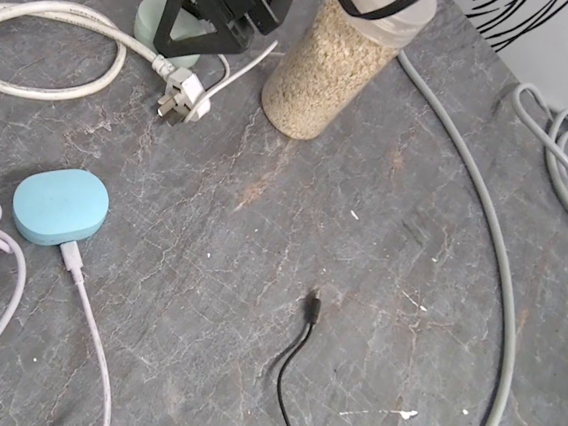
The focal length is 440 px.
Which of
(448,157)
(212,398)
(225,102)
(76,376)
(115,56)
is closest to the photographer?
(76,376)

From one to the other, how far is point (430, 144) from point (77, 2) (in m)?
0.353

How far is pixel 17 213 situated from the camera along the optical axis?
231 millimetres

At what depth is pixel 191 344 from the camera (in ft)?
0.933

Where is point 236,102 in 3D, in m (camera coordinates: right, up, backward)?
(-0.044, 0.087, -0.391)

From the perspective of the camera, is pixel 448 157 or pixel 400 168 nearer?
pixel 400 168

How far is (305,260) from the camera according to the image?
36.1 centimetres

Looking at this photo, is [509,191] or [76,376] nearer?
[76,376]

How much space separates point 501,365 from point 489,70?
1.083ft

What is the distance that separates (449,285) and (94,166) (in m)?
0.313

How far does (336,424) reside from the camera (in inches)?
12.51

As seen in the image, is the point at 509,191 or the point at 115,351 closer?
the point at 115,351

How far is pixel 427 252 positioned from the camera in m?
0.433

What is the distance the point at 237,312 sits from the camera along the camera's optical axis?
31.2 cm

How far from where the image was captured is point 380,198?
43.2 centimetres

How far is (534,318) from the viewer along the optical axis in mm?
467

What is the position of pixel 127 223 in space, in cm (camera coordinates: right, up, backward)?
(-10.9, -0.7, -29.3)

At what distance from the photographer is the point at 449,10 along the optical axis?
62.1cm

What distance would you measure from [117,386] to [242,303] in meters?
0.105

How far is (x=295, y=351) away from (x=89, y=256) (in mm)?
155

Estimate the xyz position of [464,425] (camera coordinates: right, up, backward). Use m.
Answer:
(0.129, -0.153, -0.376)

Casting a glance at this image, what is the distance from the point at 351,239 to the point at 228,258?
0.378 ft

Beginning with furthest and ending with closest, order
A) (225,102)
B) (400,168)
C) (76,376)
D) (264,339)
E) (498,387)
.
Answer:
(400,168) → (498,387) → (225,102) → (264,339) → (76,376)
